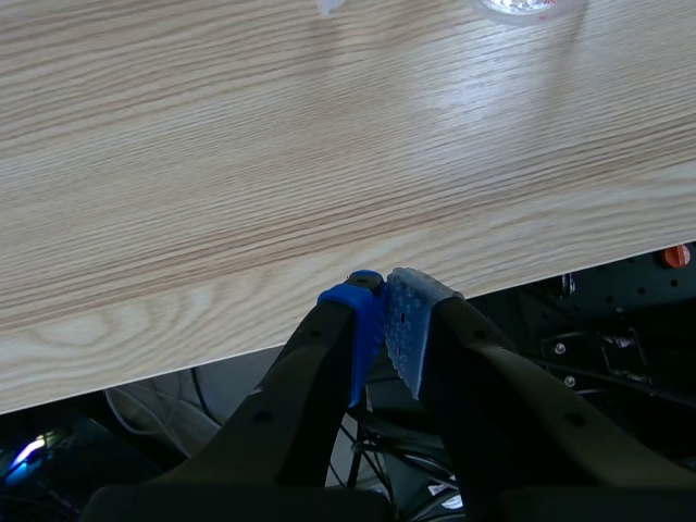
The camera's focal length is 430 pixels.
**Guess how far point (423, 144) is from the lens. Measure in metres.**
0.195 m.

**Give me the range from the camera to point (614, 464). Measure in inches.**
2.2 in.

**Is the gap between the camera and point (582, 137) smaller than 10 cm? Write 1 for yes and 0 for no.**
0

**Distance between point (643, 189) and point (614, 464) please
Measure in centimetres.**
17.1 cm.

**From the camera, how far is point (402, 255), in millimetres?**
190 mm.

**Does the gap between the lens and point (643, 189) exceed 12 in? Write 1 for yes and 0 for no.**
0

